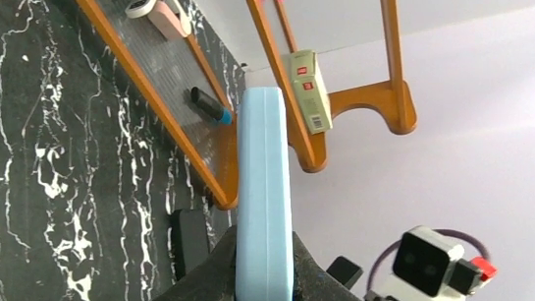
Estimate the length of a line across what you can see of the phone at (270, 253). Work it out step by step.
Real span ≈ 1.2 cm
Endpoints: (237, 253), (292, 253)
Apparent span = 292 - 237 = 55 px
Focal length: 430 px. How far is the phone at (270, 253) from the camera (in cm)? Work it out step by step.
Distance from the camera = focal length · real span / apparent span = 430 · 1.2 / 55 = 9.4 cm
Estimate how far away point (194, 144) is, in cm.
57.9
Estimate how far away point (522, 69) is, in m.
0.800
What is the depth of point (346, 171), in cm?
85.3
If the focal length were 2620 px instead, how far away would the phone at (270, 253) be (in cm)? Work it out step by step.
Distance from the camera = focal length · real span / apparent span = 2620 · 1.2 / 55 = 57.2 cm
